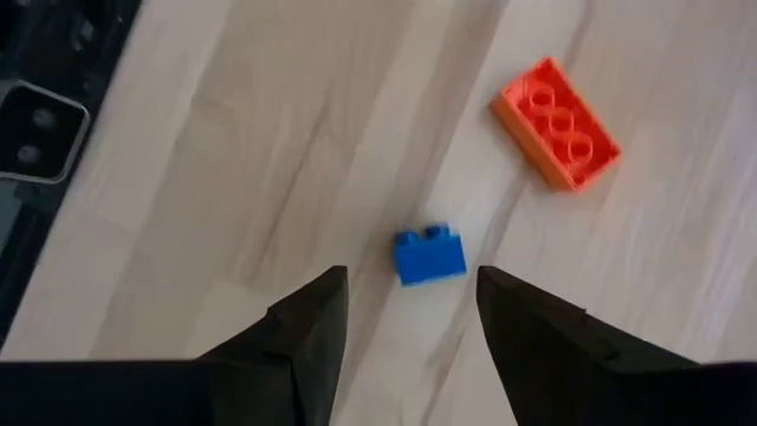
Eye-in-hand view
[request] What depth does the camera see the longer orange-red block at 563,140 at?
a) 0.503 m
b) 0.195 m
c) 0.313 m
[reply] b
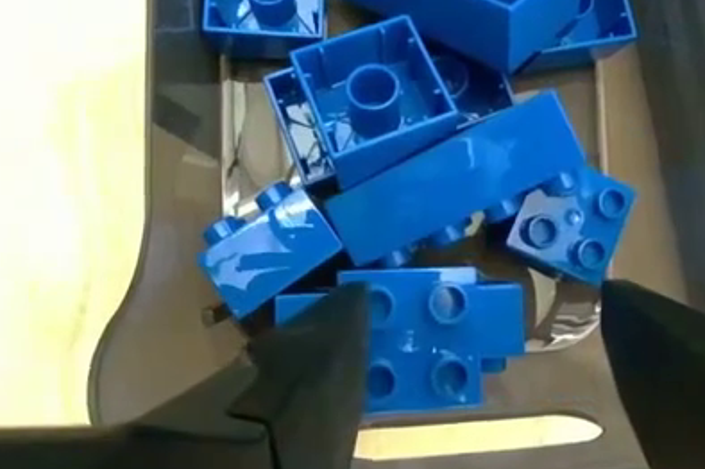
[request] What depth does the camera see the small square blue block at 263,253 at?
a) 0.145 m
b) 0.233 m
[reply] a
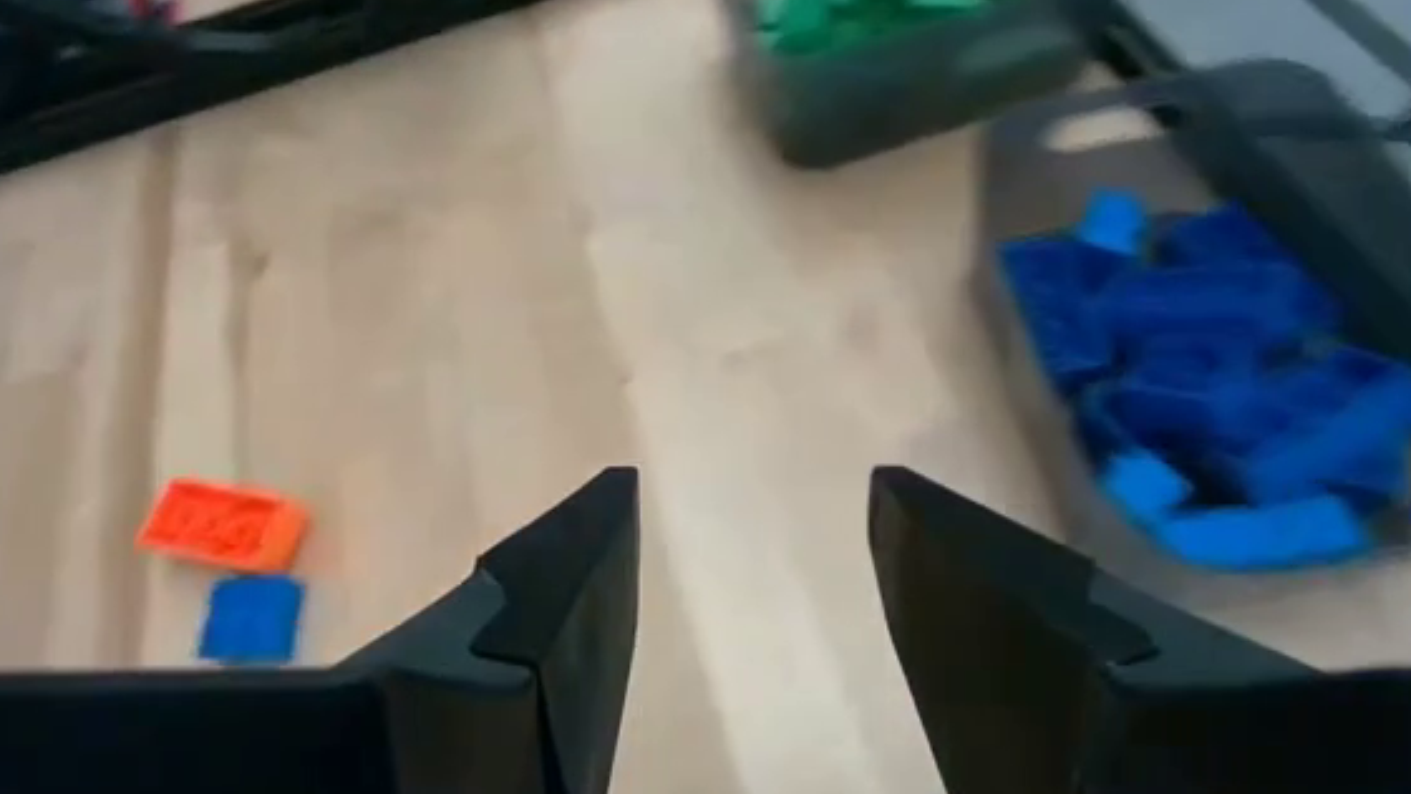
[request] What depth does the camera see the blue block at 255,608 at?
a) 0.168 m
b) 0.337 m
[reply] b
